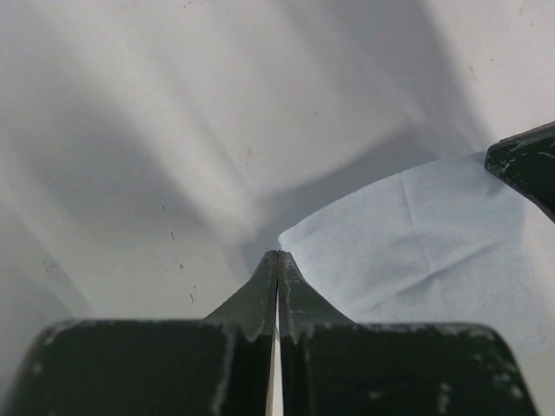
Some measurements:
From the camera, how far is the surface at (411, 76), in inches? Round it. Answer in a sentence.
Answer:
The surface at (411, 76) appears at a camera distance of 7 in.
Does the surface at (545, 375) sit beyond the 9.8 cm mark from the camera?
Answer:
Yes.
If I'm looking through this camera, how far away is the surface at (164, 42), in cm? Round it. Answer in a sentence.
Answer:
The surface at (164, 42) is at a depth of 15 cm.
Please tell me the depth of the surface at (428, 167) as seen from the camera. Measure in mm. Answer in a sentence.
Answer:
Relative to the camera, the surface at (428, 167) sits at a depth of 169 mm.
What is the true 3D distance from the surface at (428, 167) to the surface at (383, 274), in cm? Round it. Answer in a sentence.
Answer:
The vector from the surface at (428, 167) to the surface at (383, 274) has a length of 6 cm.
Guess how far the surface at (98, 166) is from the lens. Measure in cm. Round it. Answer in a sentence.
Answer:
From the viewpoint of this photo, the surface at (98, 166) is 15 cm away.
